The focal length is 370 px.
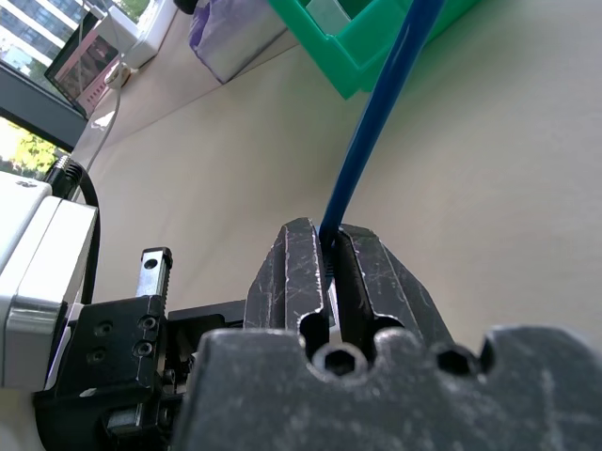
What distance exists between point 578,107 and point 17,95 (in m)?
1.13

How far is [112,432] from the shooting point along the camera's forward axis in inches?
4.51

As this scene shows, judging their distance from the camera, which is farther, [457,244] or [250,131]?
[250,131]

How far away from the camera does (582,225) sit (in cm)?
11.8

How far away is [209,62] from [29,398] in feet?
1.00

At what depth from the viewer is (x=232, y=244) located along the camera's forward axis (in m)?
0.23

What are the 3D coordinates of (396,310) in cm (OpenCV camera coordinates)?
(1.8, 1.5, 6.6)

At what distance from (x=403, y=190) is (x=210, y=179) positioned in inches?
6.65

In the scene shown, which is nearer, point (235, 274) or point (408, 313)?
point (408, 313)

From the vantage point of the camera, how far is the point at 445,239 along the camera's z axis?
0.478 feet

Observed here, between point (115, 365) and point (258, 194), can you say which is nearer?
point (115, 365)

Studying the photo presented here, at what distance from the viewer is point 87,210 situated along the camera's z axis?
0.10m

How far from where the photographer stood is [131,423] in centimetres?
11.4

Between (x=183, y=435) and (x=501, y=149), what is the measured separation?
0.15 m

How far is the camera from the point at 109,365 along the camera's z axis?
0.384 ft

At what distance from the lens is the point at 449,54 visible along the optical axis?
0.19 m

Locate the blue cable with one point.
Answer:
(377, 121)

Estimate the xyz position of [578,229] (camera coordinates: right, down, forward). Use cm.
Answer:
(9.0, 0.2, 11.8)
